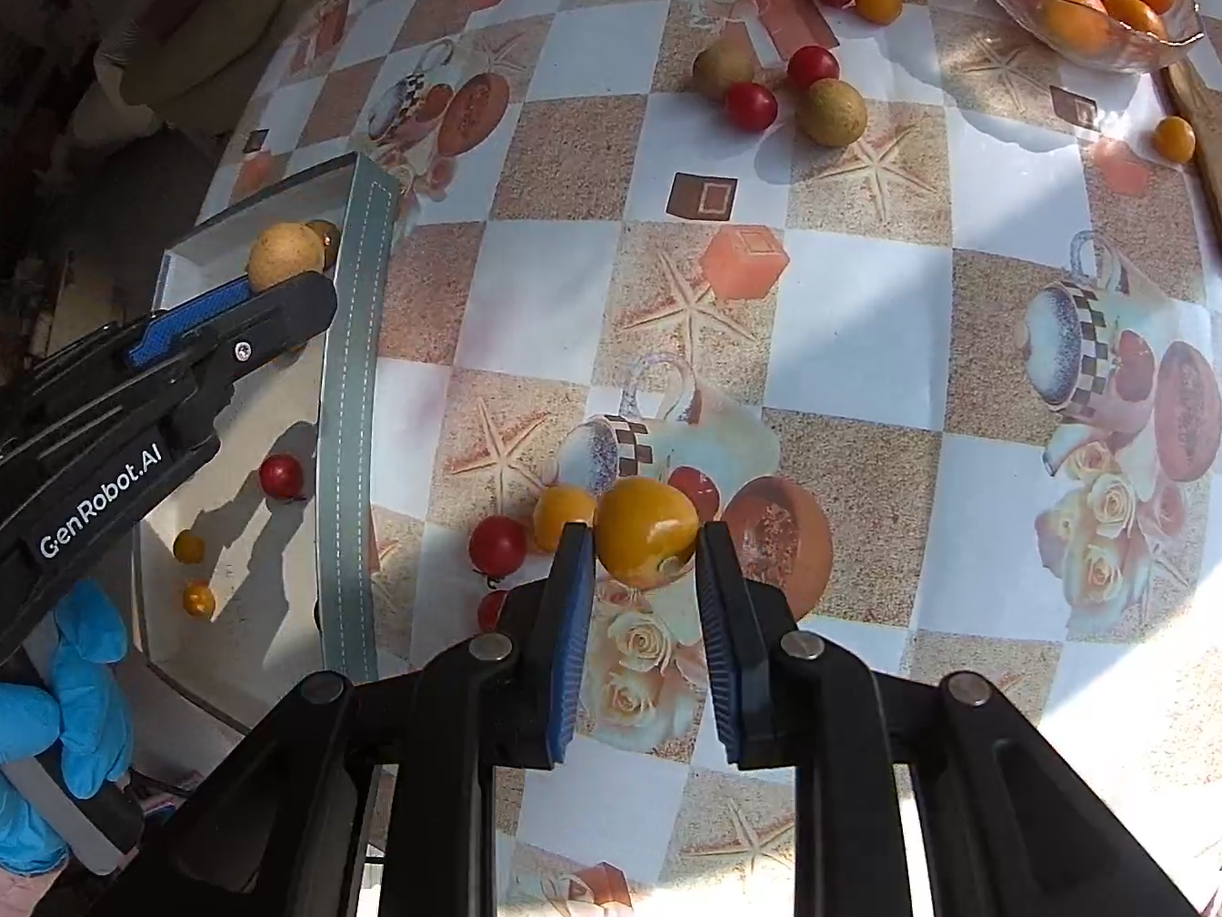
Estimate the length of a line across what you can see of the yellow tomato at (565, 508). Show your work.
True size: about 2.2 cm
Edges: (533, 532), (587, 493)
Apparent size = sqrt((587 - 533)^2 + (532 - 493)^2) = 67 px
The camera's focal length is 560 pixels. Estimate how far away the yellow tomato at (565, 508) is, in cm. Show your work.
Depth = focal length * true size / apparent size = 560 * 2.2 / 67 = 18.4 cm
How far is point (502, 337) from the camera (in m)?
0.22
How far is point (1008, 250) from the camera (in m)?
0.17
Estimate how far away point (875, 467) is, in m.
0.17
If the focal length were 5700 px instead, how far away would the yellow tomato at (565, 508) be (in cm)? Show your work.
Depth = focal length * true size / apparent size = 5700 * 2.2 / 67 = 187.2 cm
